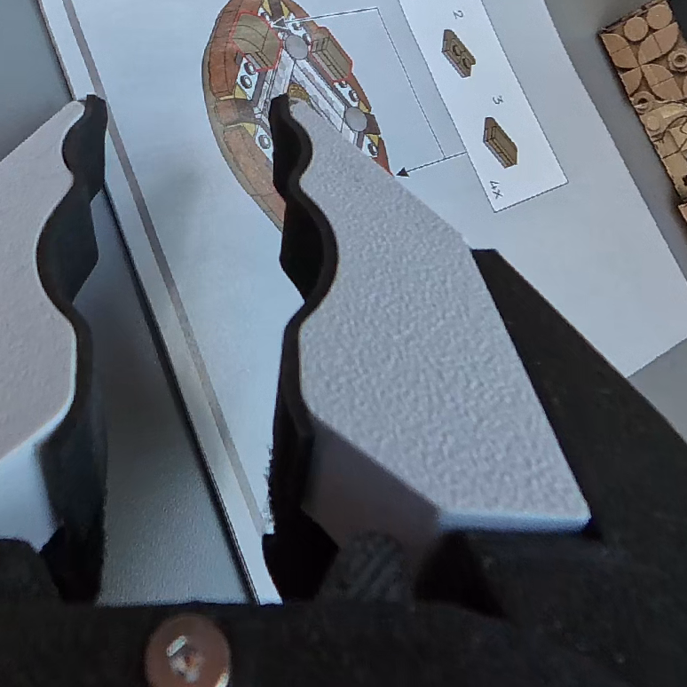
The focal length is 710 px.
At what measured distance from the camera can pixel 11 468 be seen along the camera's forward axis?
0.220 ft

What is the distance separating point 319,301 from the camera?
9.0cm

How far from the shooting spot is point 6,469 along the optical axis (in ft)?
0.219

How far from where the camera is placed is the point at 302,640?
58mm

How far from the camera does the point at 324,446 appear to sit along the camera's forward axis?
0.248 feet

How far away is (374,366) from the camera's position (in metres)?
0.083

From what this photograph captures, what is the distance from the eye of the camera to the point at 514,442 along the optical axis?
79 mm

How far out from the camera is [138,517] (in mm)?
143

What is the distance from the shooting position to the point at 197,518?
15.0 cm
